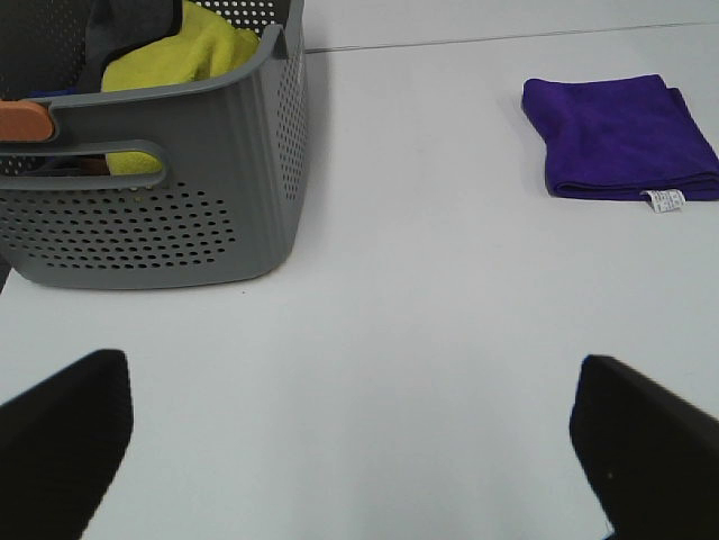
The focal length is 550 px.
how far is it the point at (53, 83) to the point at (243, 299)
[mm] A string stretched from the point at (53, 83) to the point at (243, 299) would measure 272 millimetres.
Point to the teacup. The camera can't see the teacup from here.
Give the pixel coordinates of the yellow cloth. (185, 51)
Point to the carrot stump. This photo doesn't show any carrot stump.
